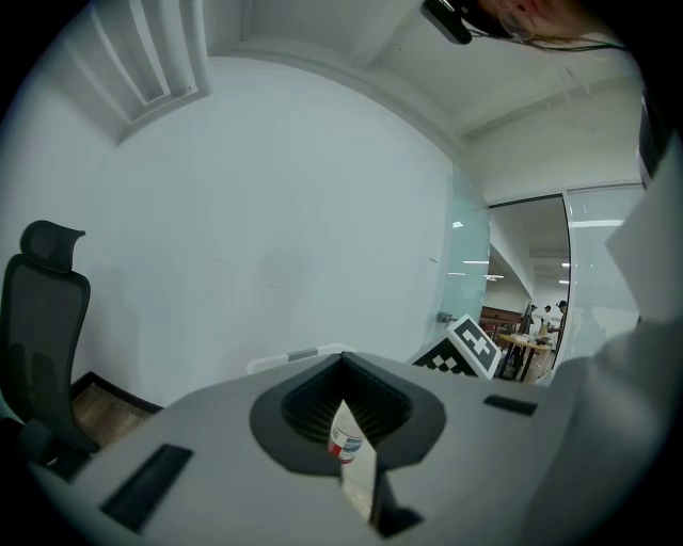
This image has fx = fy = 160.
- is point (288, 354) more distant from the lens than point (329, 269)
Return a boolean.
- false
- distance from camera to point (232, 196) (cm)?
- 63.0 centimeters
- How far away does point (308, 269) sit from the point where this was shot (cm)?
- 79.5 centimeters
